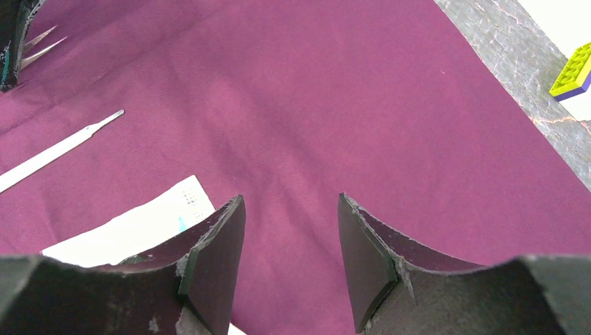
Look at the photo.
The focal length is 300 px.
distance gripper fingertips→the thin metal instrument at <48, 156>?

8.9 in.

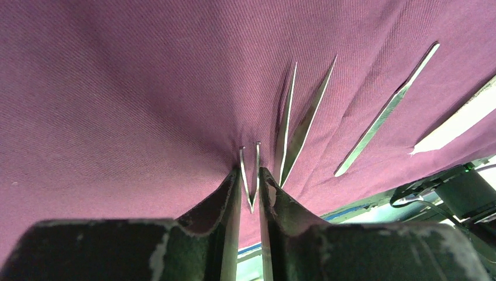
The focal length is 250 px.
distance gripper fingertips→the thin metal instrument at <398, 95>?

3.8 in.

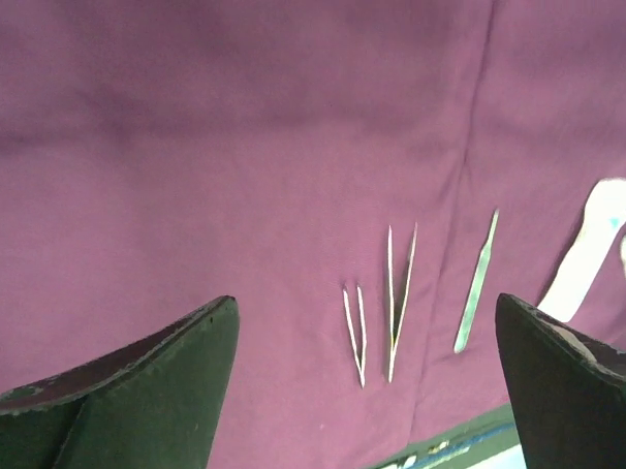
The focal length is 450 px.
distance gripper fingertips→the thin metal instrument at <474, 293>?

7.6 in.

